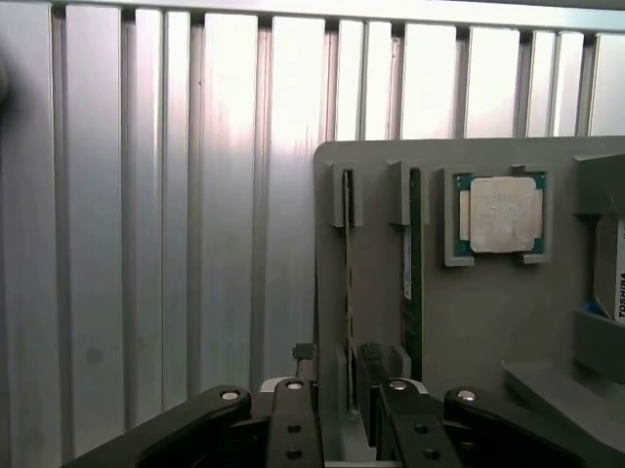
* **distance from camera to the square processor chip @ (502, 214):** 219 mm
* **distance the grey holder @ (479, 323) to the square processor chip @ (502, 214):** 69 mm
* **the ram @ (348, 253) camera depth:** 209 mm
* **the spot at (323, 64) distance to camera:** 231 mm
